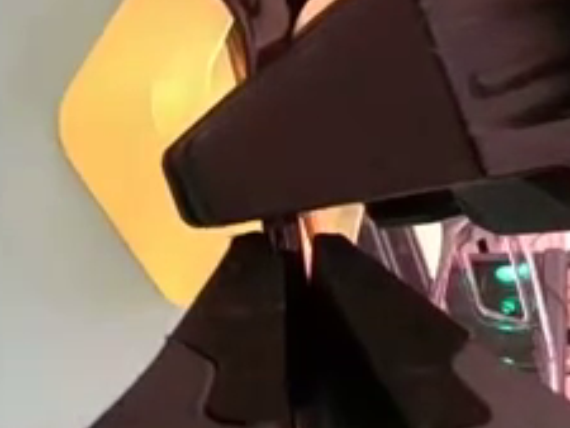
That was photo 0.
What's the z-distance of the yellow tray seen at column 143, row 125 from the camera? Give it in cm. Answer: 25.7
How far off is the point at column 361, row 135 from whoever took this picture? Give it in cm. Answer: 10.4
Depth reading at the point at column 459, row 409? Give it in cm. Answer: 6.6
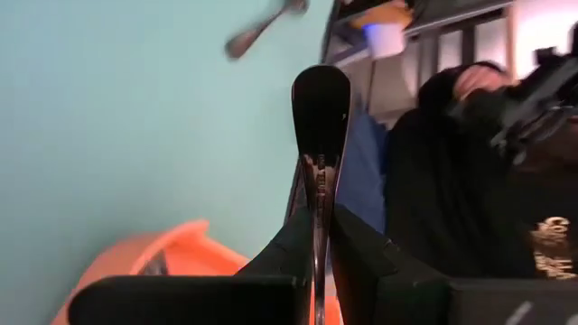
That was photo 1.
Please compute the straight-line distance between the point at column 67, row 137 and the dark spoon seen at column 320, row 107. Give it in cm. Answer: 16.9
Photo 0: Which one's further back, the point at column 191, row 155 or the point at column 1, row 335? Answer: point at column 1, row 335
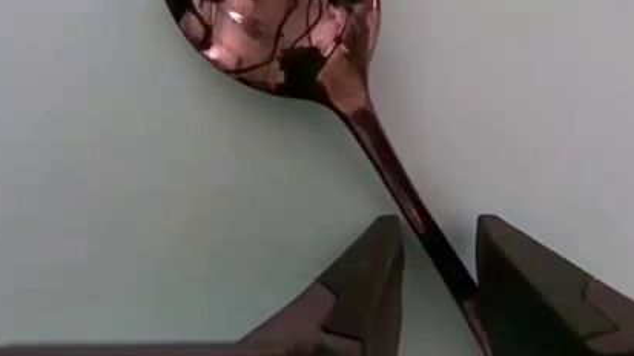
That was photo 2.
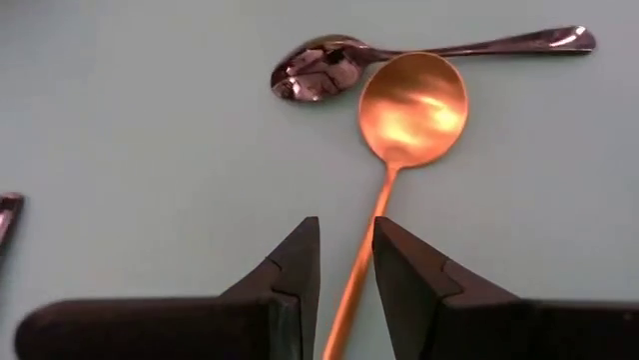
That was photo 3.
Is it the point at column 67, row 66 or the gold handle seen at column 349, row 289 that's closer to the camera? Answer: gold handle seen at column 349, row 289
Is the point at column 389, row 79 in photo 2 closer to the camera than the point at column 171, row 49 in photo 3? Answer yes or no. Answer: yes
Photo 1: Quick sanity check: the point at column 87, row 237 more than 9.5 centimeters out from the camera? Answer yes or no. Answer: yes
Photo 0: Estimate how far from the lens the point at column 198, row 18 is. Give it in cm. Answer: 28.0
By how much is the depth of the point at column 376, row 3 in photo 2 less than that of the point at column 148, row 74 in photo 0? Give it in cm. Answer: 16.4
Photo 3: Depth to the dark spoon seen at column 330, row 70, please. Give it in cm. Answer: 17.2
